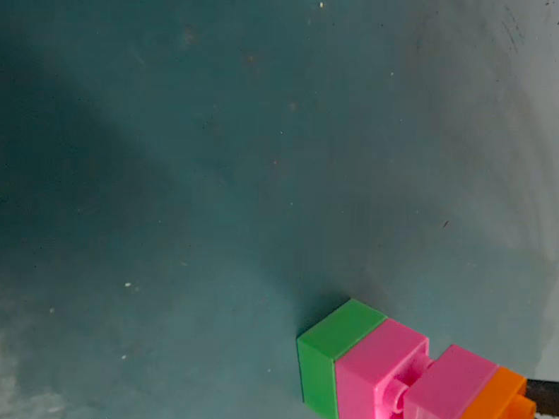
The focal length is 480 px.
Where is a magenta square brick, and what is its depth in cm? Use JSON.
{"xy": [384, 364], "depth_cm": 16.3}
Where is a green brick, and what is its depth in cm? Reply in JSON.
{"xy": [351, 323], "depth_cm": 18.1}
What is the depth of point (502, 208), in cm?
28.9
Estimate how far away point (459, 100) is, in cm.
21.7
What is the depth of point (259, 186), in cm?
14.3
